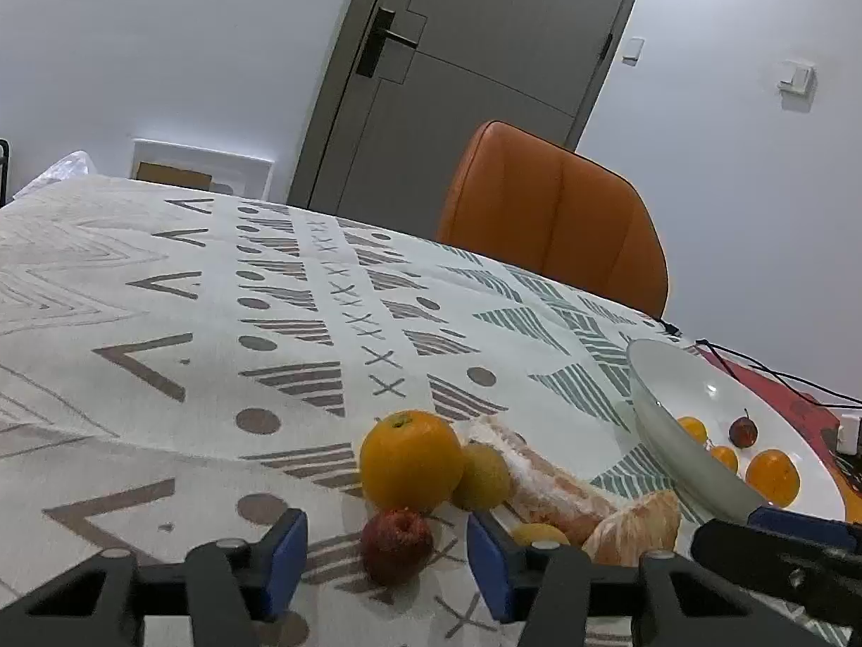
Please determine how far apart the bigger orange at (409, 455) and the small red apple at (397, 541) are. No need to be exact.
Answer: 3 centimeters.
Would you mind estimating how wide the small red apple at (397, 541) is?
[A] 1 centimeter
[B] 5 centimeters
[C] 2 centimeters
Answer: C
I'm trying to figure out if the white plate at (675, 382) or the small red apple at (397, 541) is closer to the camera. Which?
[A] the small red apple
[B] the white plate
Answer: A
